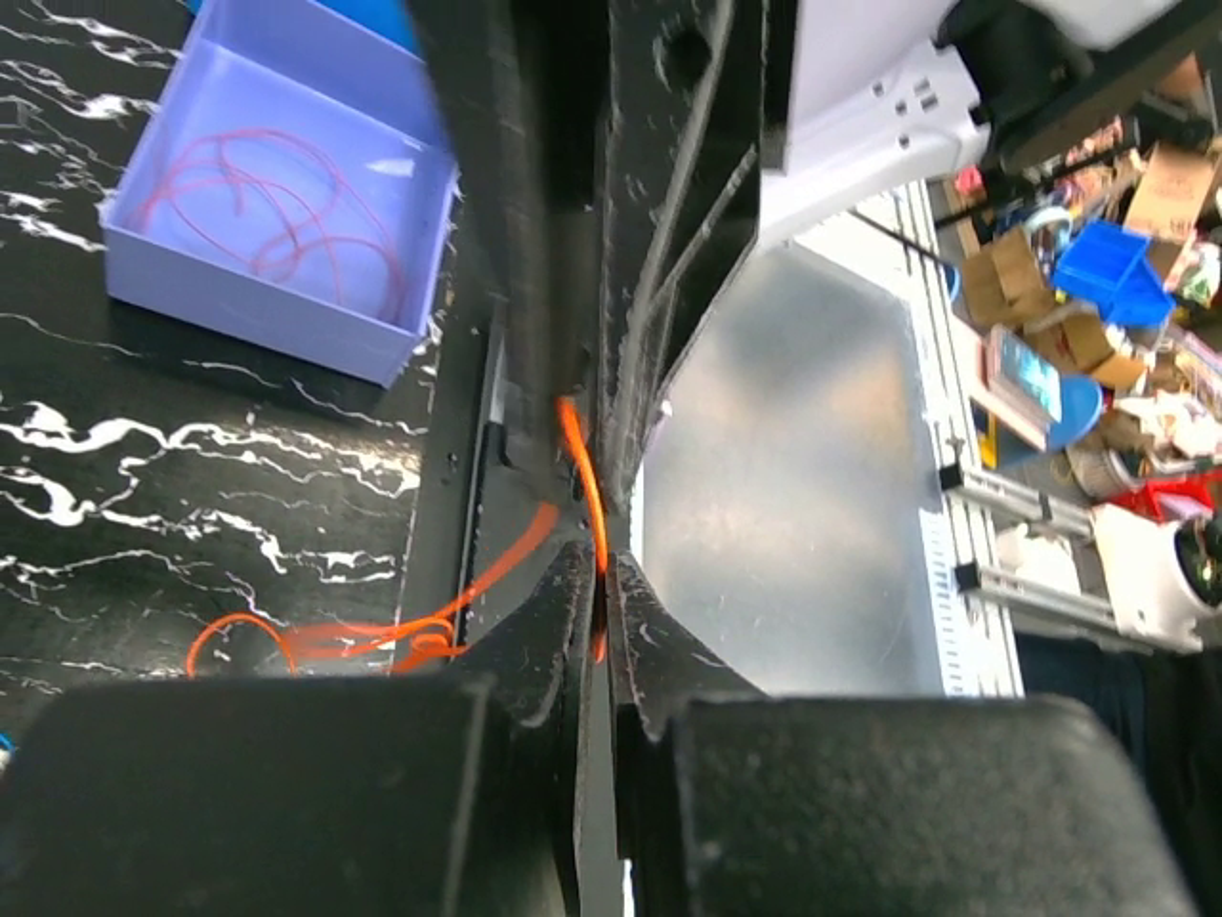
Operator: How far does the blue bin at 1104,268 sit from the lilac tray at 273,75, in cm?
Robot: ~265.9 cm.
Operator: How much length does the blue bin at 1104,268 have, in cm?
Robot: ~39.5 cm.
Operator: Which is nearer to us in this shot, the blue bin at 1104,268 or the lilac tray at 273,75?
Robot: The lilac tray.
